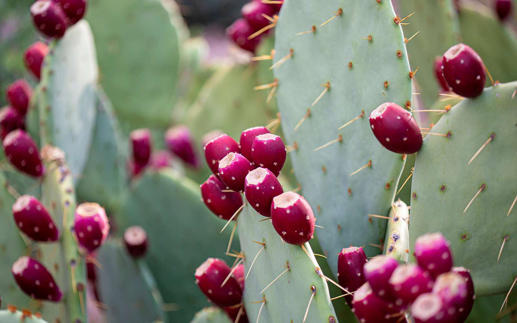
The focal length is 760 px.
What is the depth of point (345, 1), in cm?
76.0
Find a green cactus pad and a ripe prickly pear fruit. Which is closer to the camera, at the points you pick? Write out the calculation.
Green cactus pad: pixel (69, 95), depth: about 99.1 cm
Ripe prickly pear fruit: pixel (351, 270), depth: about 71.1 cm
Compare the depths: 71.1 < 99.1
Answer: ripe prickly pear fruit
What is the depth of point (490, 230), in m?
0.70
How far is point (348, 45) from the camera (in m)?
0.77
